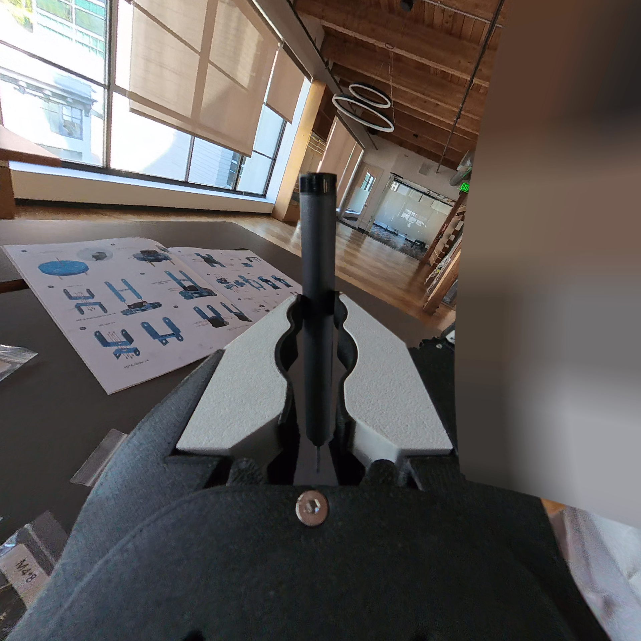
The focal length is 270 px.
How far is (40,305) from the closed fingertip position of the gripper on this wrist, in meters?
0.316

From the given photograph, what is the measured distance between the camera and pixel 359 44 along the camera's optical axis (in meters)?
4.524

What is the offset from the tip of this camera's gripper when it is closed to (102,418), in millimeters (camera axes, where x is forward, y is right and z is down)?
(59, -171, 92)

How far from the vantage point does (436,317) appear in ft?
15.347

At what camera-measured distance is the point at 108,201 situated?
3.024 m

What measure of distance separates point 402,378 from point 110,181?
12.996 feet

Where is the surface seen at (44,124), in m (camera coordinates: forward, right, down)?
(2.559, -2.623, -1.866)

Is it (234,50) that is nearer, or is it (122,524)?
(122,524)

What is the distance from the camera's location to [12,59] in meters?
2.199

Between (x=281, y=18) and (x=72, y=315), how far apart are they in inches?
211.62

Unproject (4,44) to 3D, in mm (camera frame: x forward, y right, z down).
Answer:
(2086, -2451, -2143)

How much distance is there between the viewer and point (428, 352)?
28.5cm

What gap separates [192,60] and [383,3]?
8.333 feet

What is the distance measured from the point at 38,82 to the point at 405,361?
4.025 metres

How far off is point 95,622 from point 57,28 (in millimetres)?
4078

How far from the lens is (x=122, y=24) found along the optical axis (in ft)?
8.680

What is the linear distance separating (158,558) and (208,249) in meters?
0.606

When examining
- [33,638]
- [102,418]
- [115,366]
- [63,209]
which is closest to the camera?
[33,638]

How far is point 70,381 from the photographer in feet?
0.740

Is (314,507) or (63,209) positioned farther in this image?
(63,209)

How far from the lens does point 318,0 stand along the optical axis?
3730 mm

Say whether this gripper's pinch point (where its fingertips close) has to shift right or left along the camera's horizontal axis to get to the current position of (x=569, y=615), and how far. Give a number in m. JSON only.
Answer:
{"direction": "right", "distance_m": 0.039}

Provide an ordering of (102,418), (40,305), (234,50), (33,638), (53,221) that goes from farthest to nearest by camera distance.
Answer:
(234,50) → (53,221) → (40,305) → (102,418) → (33,638)

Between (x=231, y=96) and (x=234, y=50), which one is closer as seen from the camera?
(x=234, y=50)

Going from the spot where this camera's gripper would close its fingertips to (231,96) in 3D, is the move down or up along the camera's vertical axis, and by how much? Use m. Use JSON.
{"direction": "up", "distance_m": 3.350}

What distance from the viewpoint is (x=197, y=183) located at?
4.490 metres

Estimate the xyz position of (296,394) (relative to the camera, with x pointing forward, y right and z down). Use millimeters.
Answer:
(317, -28, 87)
